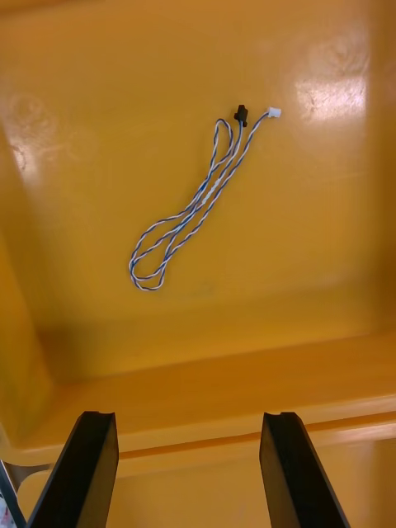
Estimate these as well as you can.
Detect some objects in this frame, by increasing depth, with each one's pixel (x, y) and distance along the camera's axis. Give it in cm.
1. blue and white cable: [153, 282]; 25.8 cm
2. yellow plastic bin: [285, 298]; 26.5 cm

